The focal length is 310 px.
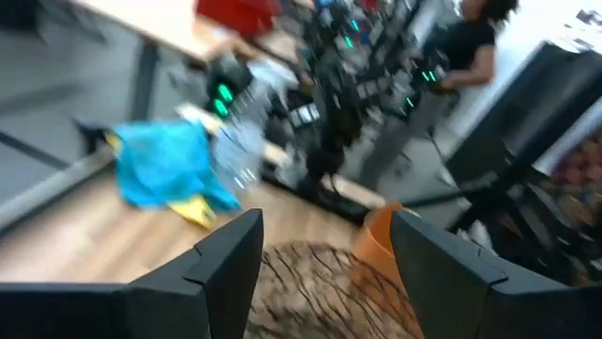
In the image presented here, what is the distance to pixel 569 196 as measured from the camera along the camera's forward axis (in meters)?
2.276

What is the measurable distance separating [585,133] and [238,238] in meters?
3.196

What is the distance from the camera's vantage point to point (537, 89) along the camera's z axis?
301.9 centimetres

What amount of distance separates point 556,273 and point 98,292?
0.901 m

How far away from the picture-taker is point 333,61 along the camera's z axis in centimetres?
54.1

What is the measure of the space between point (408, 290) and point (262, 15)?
198.3 cm

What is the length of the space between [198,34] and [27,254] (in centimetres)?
136.9

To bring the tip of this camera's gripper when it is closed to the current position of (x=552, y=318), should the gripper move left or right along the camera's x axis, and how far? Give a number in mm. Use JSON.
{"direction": "right", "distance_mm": 28}

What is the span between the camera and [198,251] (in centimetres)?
7.1

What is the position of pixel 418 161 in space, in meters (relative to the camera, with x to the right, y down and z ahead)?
(1.365, -0.124, 3.607)

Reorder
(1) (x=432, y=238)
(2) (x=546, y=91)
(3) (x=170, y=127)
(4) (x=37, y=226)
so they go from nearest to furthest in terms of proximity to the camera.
(1) (x=432, y=238), (4) (x=37, y=226), (3) (x=170, y=127), (2) (x=546, y=91)

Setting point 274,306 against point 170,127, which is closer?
point 274,306

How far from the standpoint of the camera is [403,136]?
1.998 m

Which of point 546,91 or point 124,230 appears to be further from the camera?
point 546,91

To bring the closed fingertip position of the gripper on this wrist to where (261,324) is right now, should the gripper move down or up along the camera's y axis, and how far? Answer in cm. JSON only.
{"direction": "down", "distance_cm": 20.4}

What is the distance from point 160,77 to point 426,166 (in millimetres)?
2998

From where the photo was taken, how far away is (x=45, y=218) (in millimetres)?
442

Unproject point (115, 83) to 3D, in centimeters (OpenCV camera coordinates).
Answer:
(-150.4, -70.9, 241.6)

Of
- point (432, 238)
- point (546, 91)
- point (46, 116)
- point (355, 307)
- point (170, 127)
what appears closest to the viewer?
point (432, 238)

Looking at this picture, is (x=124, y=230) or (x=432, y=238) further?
(x=124, y=230)

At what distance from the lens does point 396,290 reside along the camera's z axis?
51.2cm

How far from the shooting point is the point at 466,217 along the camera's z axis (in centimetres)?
69.6

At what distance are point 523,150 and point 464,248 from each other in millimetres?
707

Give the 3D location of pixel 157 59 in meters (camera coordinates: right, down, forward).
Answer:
(-0.744, -0.573, 1.546)

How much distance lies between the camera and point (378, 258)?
0.520m

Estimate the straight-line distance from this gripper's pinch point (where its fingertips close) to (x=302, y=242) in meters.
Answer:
0.520

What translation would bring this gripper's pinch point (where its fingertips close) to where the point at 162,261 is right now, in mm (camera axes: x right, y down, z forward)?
(-226, 118, 356)
